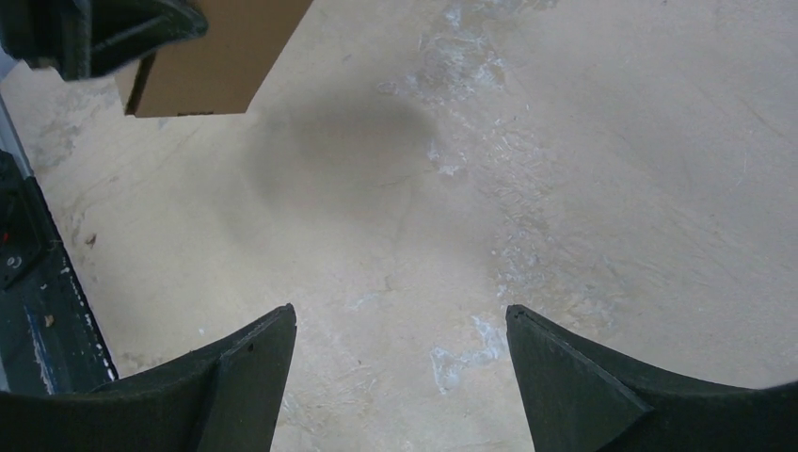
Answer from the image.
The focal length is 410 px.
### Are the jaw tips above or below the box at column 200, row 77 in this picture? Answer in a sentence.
The jaw tips appear below the box at column 200, row 77 in the picture.

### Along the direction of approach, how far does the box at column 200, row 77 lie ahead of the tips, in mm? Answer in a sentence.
Looking down the gripper's axis, the fingertips are behind the box by 206 millimeters.

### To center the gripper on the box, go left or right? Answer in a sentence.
To center on the box, the arm must translate left.

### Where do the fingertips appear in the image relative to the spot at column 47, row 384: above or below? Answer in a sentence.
In the image, the fingertips are above the spot at column 47, row 384.

